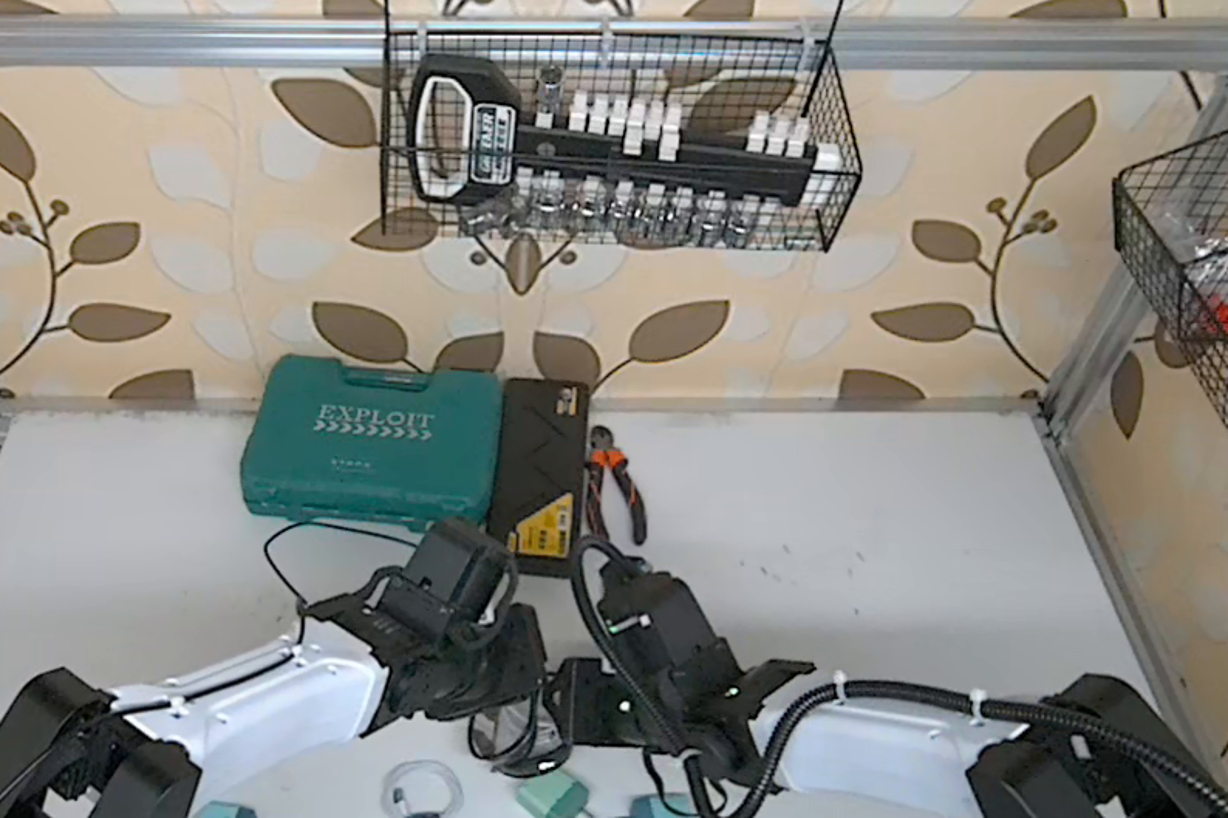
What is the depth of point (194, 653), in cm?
61.5
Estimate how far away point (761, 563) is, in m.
1.100
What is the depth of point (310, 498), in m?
1.098
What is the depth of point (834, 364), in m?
1.220
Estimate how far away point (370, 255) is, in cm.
111.2
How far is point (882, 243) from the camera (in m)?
1.105
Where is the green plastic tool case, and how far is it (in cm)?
(327, 435), 114.2 cm
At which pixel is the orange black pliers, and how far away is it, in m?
(603, 456), 1.173 m
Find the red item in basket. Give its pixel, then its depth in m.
(1225, 317), 0.827 m
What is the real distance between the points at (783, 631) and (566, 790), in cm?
29.5
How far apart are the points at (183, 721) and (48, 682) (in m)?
0.063
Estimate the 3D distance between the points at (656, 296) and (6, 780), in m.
0.841
